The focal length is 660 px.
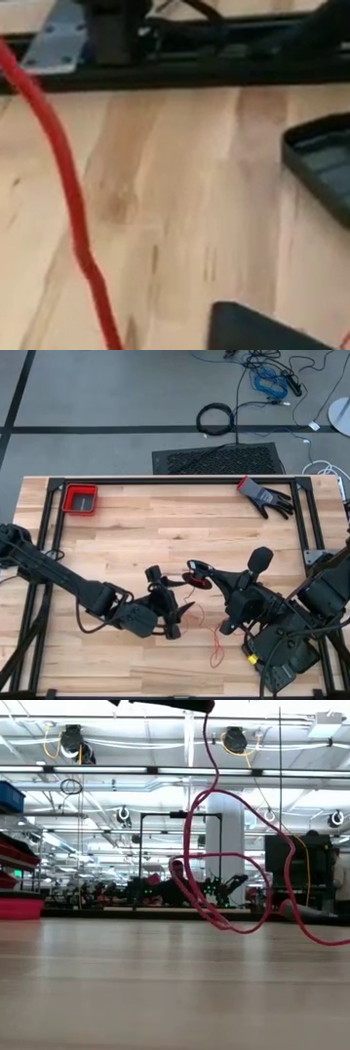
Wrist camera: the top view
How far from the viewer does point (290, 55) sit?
1.738 feet

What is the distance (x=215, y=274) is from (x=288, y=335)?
30.0 cm

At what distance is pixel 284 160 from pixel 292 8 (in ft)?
0.688

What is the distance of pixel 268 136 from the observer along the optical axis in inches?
19.40

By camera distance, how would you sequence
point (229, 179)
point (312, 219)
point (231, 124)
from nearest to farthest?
point (312, 219)
point (229, 179)
point (231, 124)

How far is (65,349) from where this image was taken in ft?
1.189

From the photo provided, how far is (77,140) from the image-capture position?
1.679ft

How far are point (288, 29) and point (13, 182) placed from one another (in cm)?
24.1

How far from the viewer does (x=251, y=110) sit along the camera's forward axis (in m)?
0.518

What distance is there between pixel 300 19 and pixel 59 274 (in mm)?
295

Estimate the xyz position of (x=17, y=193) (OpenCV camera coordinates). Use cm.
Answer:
(-11.5, 1.3, 47.1)

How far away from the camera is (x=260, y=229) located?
1.388 ft

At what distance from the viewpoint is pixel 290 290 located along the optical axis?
385 mm

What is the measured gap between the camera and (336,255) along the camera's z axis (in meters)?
0.403

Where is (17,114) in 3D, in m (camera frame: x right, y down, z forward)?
(-0.133, -0.052, 0.549)

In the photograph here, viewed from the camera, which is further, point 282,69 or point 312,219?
point 282,69

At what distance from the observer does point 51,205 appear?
18.00 inches

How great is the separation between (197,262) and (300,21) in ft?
0.722

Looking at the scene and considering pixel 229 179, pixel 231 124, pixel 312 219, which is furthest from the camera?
pixel 231 124

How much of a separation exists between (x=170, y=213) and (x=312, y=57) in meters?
0.173

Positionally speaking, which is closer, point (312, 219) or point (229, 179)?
point (312, 219)

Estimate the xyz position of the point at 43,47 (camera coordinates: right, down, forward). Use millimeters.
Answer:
(-117, -114, 583)
